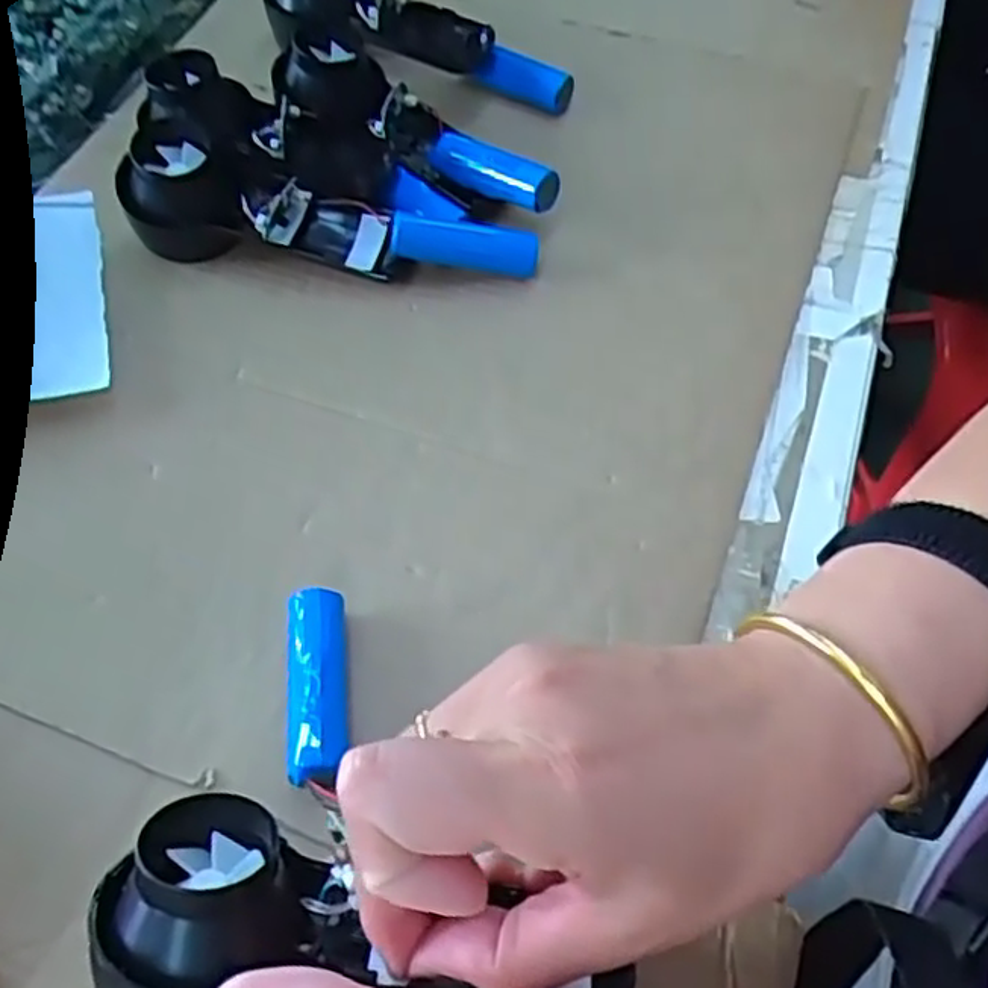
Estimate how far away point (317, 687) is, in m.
0.340
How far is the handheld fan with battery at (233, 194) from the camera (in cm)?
47.3
